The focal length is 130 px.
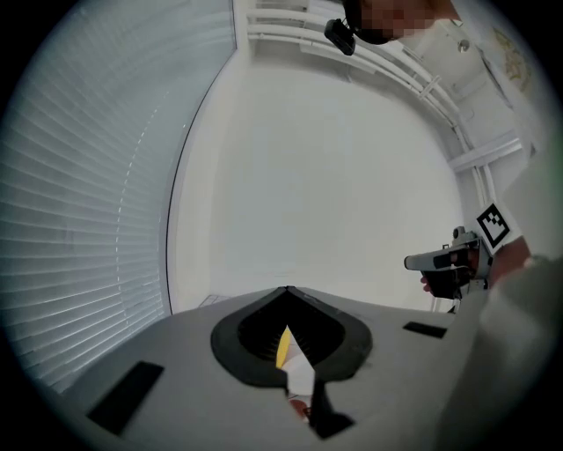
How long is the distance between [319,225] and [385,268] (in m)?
0.524

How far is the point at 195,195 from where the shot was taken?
48.6 cm

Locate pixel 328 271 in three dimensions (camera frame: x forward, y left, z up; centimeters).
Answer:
(65.7, -24.3, -24.6)

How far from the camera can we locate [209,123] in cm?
50.2

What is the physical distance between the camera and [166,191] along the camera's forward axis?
0.330 metres

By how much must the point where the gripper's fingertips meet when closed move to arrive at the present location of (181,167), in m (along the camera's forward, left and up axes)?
(0.264, 0.356, 0.252)

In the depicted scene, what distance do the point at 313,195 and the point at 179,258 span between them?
26.15 inches

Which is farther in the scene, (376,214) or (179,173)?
(376,214)

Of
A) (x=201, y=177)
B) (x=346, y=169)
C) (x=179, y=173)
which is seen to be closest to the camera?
(x=179, y=173)

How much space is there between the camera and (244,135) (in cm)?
70.4

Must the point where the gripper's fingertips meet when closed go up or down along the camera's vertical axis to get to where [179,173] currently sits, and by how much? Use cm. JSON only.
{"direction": "up", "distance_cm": 22.6}

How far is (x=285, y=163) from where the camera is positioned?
70.3cm

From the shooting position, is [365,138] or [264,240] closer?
[264,240]

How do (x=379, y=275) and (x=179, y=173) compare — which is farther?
(x=379, y=275)

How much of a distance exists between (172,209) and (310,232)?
0.593 meters

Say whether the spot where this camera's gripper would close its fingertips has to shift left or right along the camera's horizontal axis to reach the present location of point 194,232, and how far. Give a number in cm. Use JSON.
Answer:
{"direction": "left", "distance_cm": 36.7}

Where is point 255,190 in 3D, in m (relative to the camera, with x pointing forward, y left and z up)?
(0.673, 0.140, 0.179)

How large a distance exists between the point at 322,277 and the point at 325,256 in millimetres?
113

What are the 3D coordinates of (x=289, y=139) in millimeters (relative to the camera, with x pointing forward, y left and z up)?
(723, -45, 518)

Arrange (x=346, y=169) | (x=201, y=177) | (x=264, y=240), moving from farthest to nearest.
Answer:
(x=346, y=169) → (x=264, y=240) → (x=201, y=177)

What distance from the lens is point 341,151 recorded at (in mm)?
744

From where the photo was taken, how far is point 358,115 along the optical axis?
0.807 meters

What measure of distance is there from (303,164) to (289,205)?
0.852 ft

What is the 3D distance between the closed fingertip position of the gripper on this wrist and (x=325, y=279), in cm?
63.1

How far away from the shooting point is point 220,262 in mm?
620

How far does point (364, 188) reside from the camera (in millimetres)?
728

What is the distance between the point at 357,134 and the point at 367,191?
45.5 centimetres
